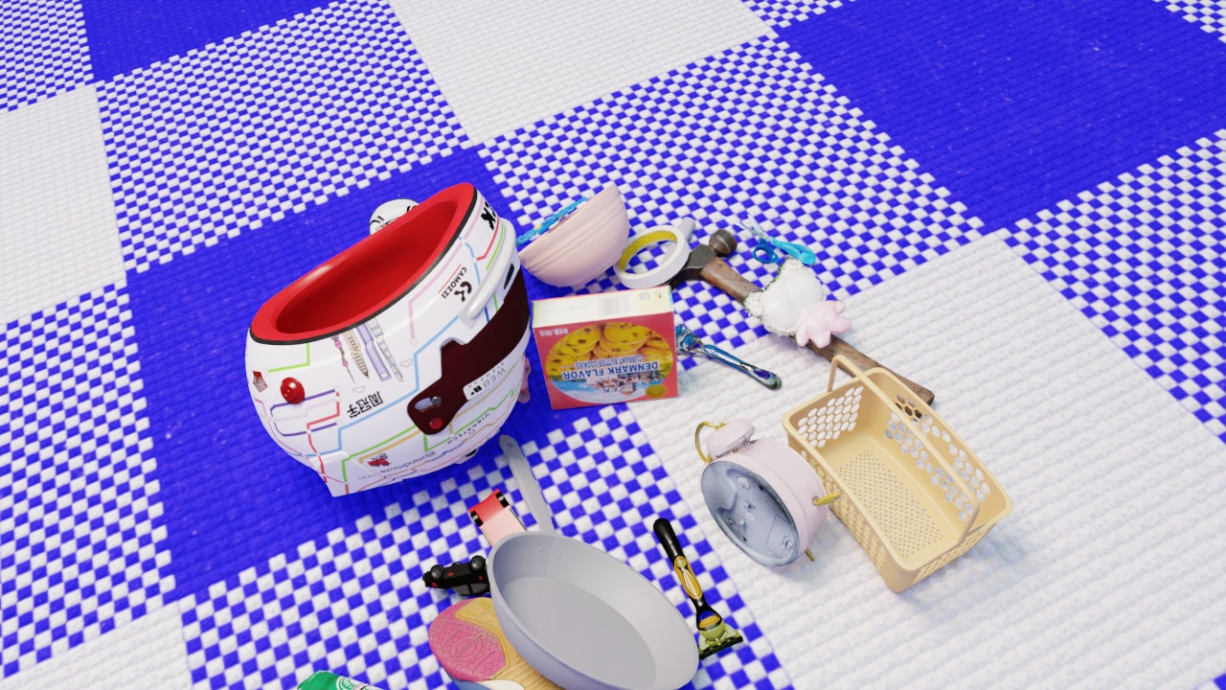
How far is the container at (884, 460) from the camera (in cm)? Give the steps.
Opposite edges: (836, 355), (979, 542)
Actual size: about 21.4 cm
Apparent size = sqrt((979 - 836)^2 + (542 - 355)^2) = 235 px
Focal length: about 880 px
Distance = focal length * actual size / apparent size = 880 * 21.4 / 235 = 80.1 cm
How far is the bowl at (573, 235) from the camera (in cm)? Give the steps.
Opposite edges: (526, 269), (624, 200)
Actual size: about 14.2 cm
Apparent size = sqrt((624 - 526)^2 + (269 - 200)^2) = 120 px
Distance = focal length * actual size / apparent size = 880 * 14.2 / 120 = 104.1 cm
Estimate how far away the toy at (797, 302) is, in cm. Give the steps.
Opposite edges: (781, 263), (847, 330)
Actual size: about 10.3 cm
Apparent size = sqrt((847 - 781)^2 + (330 - 263)^2) = 94 px
Distance = focal length * actual size / apparent size = 880 * 10.3 / 94 = 96.4 cm
